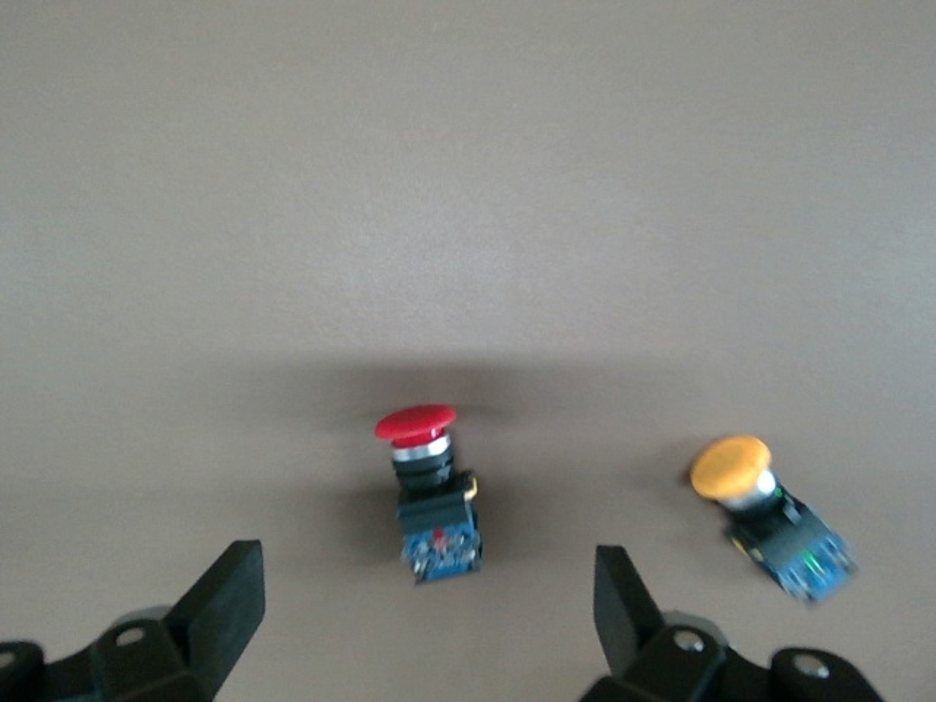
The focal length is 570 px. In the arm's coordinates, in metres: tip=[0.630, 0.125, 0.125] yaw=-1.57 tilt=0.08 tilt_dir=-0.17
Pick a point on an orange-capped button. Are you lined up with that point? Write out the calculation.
Orange-capped button: pixel (764, 512)
Spot straight below the gripper: (443, 471)
Offset right in the picture ≈ 0.152 m
Offset up in the picture ≈ -0.022 m
Picture right, in the arm's axes = (cos(yaw), sin(yaw)) = (cos(-1.57), sin(-1.57)) = (0.001, -1.000)
Picture up, in the arm's axes = (-sin(yaw), cos(yaw)) = (1.000, 0.001)
Move = offset right × picture right + offset up × picture up = 0.152 × (0.001, -1.000) + (-0.022) × (1.000, 0.001) = (-0.022, -0.152) m
Goal = tip + move = (0.630, 0.125) + (-0.022, -0.152) = (0.608, -0.027) m
Length of the move = √((-0.022)² + (-0.152)²) = 0.154 m
Lined up (within 0.02 m)? 0.154 ≥ 0.02, so no
